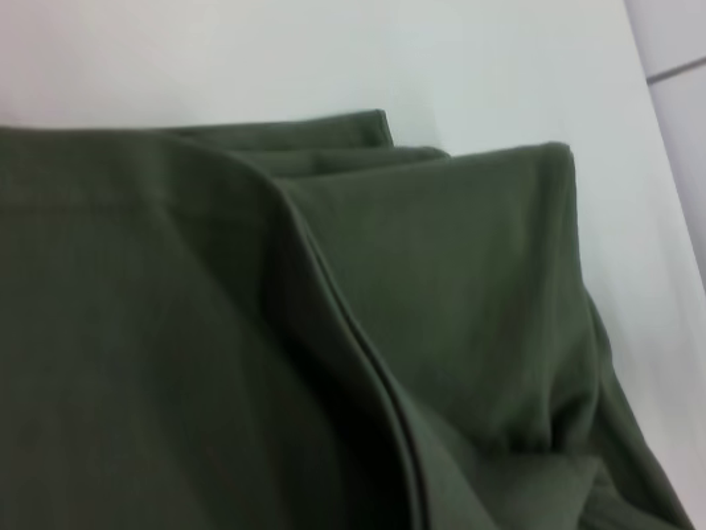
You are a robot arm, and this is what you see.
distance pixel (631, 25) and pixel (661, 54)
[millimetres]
The Euclidean distance from pixel (631, 25) to pixel (661, 54) measures 35 mm.
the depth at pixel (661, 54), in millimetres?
In camera coordinates, pixel (661, 54) has a depth of 666 mm.
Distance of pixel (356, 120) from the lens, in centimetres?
From where the picture was taken, pixel (356, 120) is about 31.2 cm away.
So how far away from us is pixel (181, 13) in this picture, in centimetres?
Pixel (181, 13) is at a depth of 25.3 cm.
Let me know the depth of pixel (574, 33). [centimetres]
Seen from the camera, pixel (574, 33) lies at a depth of 55.4 cm.
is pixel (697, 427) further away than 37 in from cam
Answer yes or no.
No.
